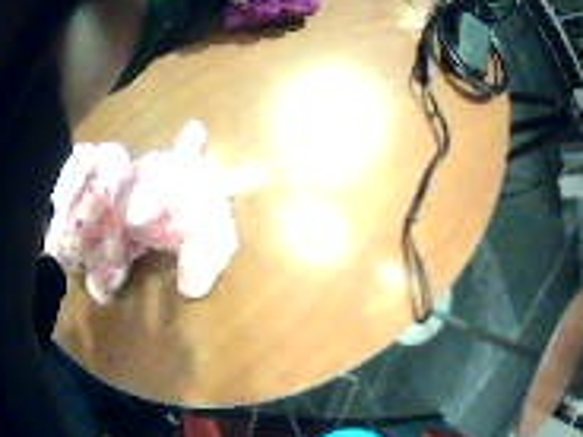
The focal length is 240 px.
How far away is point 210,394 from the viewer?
22.0 centimetres

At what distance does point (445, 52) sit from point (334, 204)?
10.18 inches

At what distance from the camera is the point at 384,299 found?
9.84 inches

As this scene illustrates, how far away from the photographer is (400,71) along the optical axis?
0.24 metres

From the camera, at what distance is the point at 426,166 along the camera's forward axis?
0.834ft

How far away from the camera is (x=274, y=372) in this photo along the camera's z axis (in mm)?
231

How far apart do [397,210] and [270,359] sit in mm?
213

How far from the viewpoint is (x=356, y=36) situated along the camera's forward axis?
0.24 metres

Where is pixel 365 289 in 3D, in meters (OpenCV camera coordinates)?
(0.079, 0.078, 0.246)

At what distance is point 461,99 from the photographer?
262 millimetres

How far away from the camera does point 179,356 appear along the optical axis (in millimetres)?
214

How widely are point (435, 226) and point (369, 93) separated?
6.98 inches

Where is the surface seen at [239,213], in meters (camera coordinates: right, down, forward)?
(-0.047, -0.005, 0.221)

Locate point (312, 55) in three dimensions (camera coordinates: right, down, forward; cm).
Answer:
(1.0, -17.0, 22.8)

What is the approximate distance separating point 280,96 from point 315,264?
16.7 centimetres

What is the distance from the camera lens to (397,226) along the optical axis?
9.84 inches

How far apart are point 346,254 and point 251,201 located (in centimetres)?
10.7

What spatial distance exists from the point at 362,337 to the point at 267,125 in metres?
0.25
